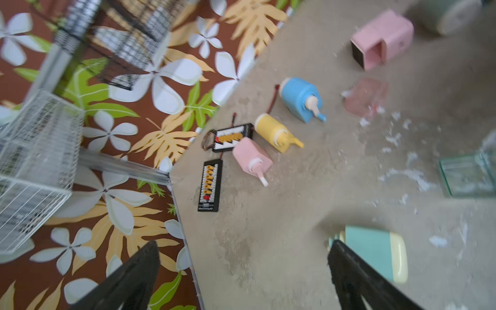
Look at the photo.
- the black boards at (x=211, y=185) along-axis offset from the gripper tips: 35.0 cm
- finger-to-mint-green pencil sharpener gap: 21.3 cm
